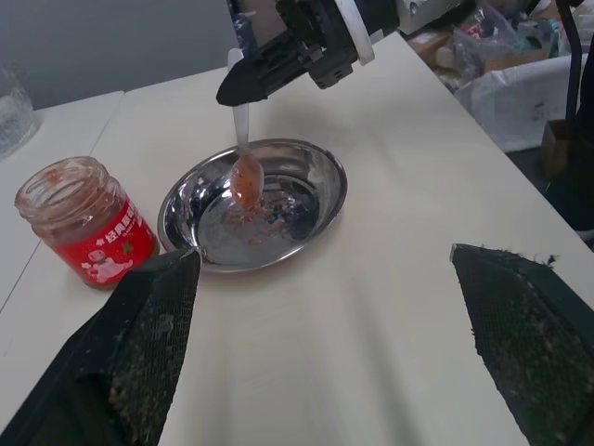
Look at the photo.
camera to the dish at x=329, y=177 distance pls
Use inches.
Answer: 11.0 inches.
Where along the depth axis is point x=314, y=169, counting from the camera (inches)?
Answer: 11.4 inches.
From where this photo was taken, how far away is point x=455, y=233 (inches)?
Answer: 9.4 inches.
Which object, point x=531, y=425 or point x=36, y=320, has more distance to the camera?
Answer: Point x=36, y=320.
